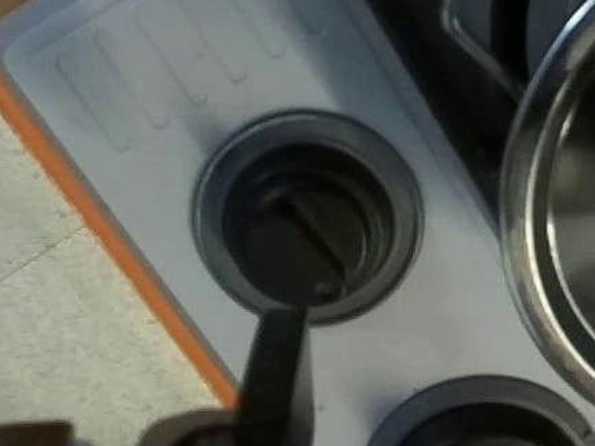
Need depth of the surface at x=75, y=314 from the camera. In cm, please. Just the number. 99.8
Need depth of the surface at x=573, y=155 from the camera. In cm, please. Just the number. 16.8
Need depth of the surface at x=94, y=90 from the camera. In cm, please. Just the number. 22.0
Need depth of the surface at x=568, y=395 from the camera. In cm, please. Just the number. 23.5
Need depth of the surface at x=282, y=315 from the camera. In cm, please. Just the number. 15.2
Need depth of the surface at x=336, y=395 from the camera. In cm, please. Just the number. 24.0
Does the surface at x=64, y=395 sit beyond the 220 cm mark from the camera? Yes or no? No.
